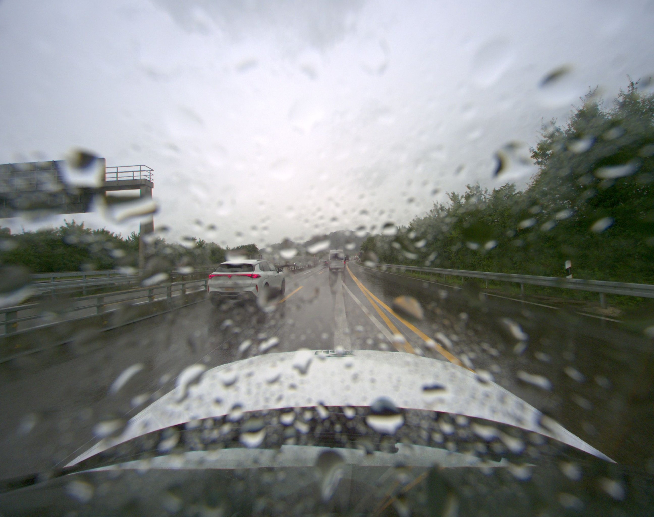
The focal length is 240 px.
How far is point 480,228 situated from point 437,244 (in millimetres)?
7091

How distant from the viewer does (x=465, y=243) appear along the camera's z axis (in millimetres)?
19211

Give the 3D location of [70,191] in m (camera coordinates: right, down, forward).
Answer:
(-19.93, -4.92, 18.66)

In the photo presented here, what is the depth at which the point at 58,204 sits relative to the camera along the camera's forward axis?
63.5 ft

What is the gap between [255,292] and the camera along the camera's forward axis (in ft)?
24.1

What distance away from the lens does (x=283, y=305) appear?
26.1ft

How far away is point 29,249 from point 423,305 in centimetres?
4743

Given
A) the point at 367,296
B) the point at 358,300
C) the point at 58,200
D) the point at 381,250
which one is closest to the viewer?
the point at 358,300

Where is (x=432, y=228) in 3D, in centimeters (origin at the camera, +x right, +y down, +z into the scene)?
(1097, -304, 2657)

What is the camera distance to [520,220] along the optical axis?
45.2 feet

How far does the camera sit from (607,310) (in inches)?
254

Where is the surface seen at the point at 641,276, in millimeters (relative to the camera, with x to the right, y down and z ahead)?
(10538, 642, 8333)

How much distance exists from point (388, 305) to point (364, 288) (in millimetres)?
4671

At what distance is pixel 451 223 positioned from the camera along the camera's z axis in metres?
22.2

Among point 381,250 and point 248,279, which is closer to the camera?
point 248,279

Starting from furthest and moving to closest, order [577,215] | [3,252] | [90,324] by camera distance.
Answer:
[3,252] → [577,215] → [90,324]

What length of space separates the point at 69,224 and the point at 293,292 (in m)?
46.0

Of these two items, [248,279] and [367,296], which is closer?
[248,279]

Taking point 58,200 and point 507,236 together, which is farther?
point 58,200

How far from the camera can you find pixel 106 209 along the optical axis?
19.2 meters

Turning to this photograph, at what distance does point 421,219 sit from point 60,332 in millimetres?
29328

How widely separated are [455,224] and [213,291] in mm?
21121

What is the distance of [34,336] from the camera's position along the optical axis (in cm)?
431
